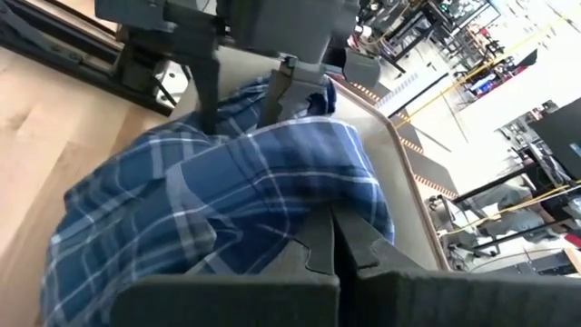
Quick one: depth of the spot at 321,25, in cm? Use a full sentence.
Measured from the camera, the spot at 321,25 is 13.9 cm away.

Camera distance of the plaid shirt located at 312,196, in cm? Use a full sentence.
From the lens, the plaid shirt located at 312,196 is about 10.8 cm away.

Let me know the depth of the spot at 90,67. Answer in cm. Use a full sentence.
In camera coordinates, the spot at 90,67 has a depth of 38.4 cm.

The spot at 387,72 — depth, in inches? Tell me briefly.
The spot at 387,72 is at a depth of 154.0 in.

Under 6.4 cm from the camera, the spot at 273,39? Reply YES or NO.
NO

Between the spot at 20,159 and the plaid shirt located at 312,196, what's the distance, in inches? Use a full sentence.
The plaid shirt located at 312,196 lies at a distance from the spot at 20,159 of about 13.7 in.

